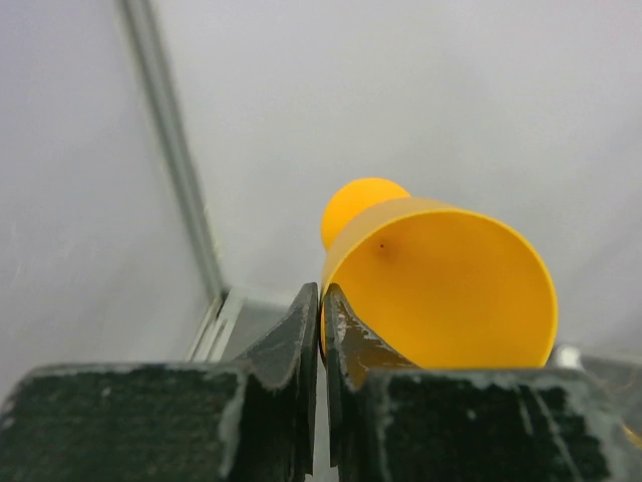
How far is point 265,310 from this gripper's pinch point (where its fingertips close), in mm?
591

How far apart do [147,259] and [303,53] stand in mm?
335

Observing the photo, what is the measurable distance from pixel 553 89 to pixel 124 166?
18.78 inches

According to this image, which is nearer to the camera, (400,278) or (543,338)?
(543,338)

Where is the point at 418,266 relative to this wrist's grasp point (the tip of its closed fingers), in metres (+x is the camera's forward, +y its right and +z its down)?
(0.042, 0.047, -0.006)

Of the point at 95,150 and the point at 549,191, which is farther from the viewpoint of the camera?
the point at 549,191

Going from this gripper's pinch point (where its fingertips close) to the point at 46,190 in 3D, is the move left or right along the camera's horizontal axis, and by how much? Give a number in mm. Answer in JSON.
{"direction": "left", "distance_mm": 255}

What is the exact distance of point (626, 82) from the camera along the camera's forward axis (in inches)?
14.79

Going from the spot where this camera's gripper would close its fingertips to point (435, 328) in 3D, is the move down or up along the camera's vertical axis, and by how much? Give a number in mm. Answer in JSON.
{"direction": "down", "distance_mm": 21}

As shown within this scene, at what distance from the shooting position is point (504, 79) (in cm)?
39.9

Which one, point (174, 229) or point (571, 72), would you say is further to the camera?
point (174, 229)

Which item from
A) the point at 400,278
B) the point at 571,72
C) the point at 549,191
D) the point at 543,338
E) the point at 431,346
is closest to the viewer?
the point at 543,338

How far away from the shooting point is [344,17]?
39.5cm

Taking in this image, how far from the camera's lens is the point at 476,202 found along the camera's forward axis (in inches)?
19.74

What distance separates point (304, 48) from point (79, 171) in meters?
0.267

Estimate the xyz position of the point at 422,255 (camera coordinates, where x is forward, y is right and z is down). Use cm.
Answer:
(18.8, 4.6, 0.7)

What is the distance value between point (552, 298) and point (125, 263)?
484mm

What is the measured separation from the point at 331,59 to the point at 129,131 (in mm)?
248

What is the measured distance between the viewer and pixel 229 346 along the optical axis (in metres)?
0.664

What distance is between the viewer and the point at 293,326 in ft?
0.330

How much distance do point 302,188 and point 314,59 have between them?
0.178 meters

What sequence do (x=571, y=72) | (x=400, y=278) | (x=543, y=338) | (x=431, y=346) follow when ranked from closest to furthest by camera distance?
(x=543, y=338), (x=431, y=346), (x=400, y=278), (x=571, y=72)

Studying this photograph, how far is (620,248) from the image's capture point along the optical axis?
0.497 meters

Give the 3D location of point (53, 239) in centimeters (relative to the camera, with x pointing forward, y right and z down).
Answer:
(37.0, -26.2, -0.1)

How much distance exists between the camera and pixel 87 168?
0.401 meters

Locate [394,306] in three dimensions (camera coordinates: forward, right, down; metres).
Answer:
(0.192, 0.033, 0.033)

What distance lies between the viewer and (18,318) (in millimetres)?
345
